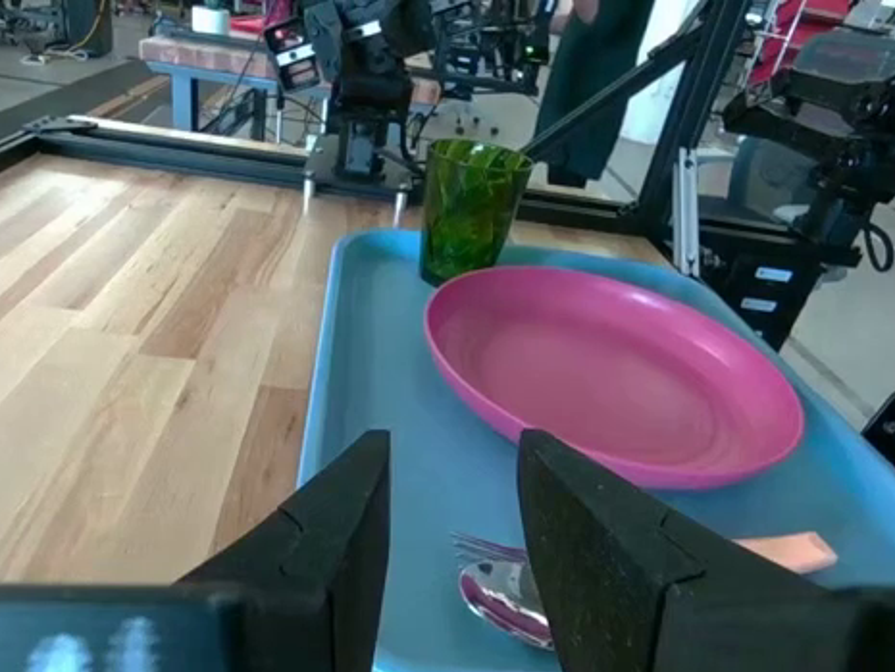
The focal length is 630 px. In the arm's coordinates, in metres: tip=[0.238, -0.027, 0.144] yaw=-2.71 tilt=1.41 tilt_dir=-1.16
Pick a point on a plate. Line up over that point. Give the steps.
Plate: pixel (578, 357)
Where the gripper would land: below the picture
Offset right in the picture ≈ 0.140 m
Offset up in the picture ≈ 0.321 m
Picture right, in the arm's axes = (cos(yaw), sin(yaw)) = (cos(-2.71), sin(-2.71)) = (-0.908, -0.418)
Picture up, in the arm's axes = (-sin(yaw), cos(yaw)) = (0.418, -0.908)
Move = offset right × picture right + offset up × picture up = 0.140 × (-0.908, -0.418) + 0.321 × (0.418, -0.908) = (0.007, -0.350) m
Target = tip + move = (0.238, -0.027) + (0.007, -0.350) = (0.245, -0.377) m
Length of the move = √(0.007² + (-0.350)²) = 0.350 m
Already lined up (within 0.02 m)? 0.350 ≥ 0.02, so no
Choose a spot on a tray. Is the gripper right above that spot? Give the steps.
Tray: pixel (834, 491)
Where the gripper would land: below the picture
Offset right in the picture ≈ 0.275 m
Offset up in the picture ≈ 0.203 m
Picture right, in the arm's axes = (cos(yaw), sin(yaw)) = (cos(-2.71), sin(-2.71)) = (-0.908, -0.418)
Picture up, in the arm's axes = (-sin(yaw), cos(yaw)) = (0.418, -0.908)
Move = offset right × picture right + offset up × picture up = 0.275 × (-0.908, -0.418) + 0.203 × (0.418, -0.908) = (-0.165, -0.299) m
Target = tip + move = (0.238, -0.027) + (-0.165, -0.299) = (0.073, -0.326) m
Length of the move = √((-0.165)² + (-0.299)²) = 0.342 m
Lined up (within 0.02 m)? 0.342 ≥ 0.02, so no
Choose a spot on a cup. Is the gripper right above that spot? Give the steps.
Cup: pixel (480, 172)
Where the gripper would land: below the picture
Offset right in the picture ≈ 0.053 m
Offset up in the picture ≈ 0.412 m
Picture right, in the arm's axes = (cos(yaw), sin(yaw)) = (cos(-2.71), sin(-2.71)) = (-0.908, -0.418)
Picture up, in the arm's axes = (-sin(yaw), cos(yaw)) = (0.418, -0.908)
Move = offset right × picture right + offset up × picture up = 0.053 × (-0.908, -0.418) + 0.412 × (0.418, -0.908) = (0.124, -0.396) m
Target = tip + move = (0.238, -0.027) + (0.124, -0.396) = (0.362, -0.423) m
Length of the move = √(0.124² + (-0.396)²) = 0.415 m
Lined up (within 0.02 m)? 0.415 ≥ 0.02, so no
